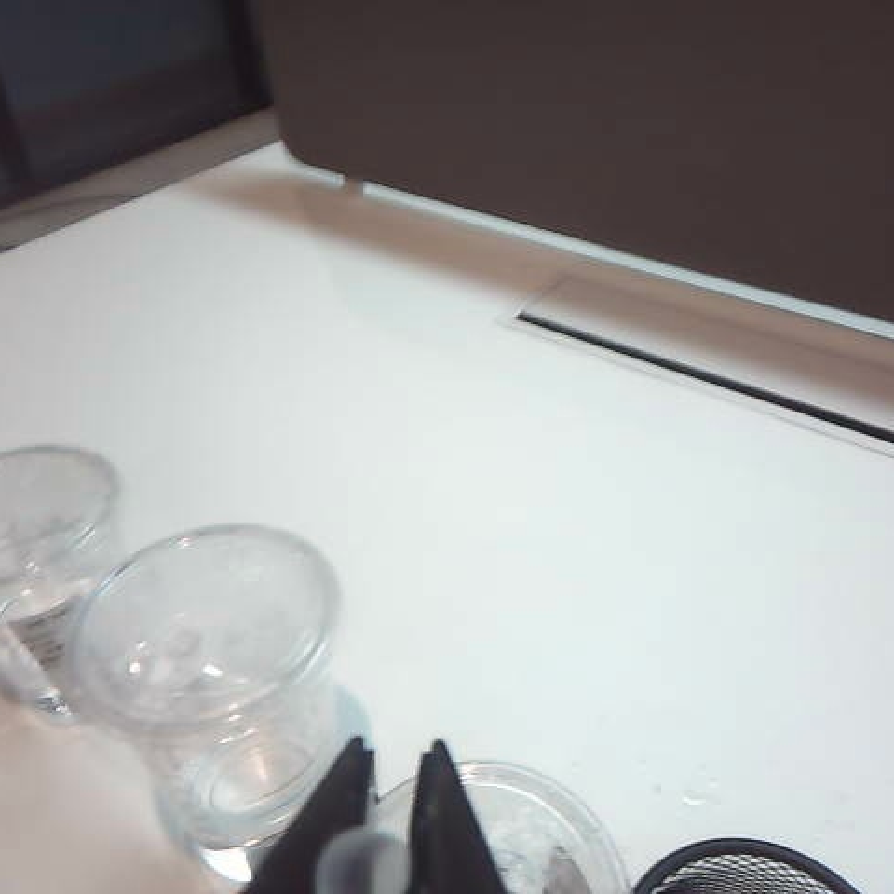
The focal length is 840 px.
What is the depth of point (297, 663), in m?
0.286
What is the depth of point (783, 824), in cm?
38.9
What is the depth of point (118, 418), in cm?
65.5
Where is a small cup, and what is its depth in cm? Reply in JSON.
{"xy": [200, 647], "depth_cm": 29.7}
